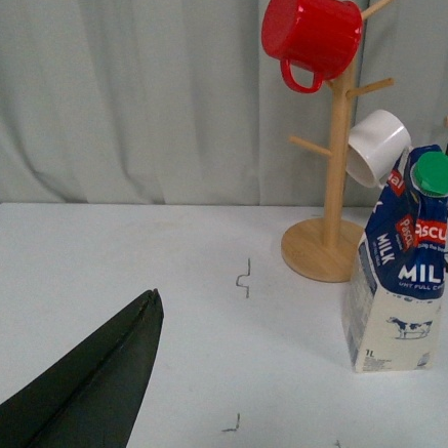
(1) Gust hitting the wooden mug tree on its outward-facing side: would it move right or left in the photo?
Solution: left
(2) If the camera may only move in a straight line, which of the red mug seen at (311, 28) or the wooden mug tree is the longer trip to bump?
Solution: the wooden mug tree
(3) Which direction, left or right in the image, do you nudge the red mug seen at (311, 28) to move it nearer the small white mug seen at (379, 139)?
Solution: right
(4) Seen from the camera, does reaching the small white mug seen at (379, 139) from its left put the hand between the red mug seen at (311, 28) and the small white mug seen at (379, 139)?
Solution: yes
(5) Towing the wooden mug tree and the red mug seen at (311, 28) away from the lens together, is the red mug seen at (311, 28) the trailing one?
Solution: yes
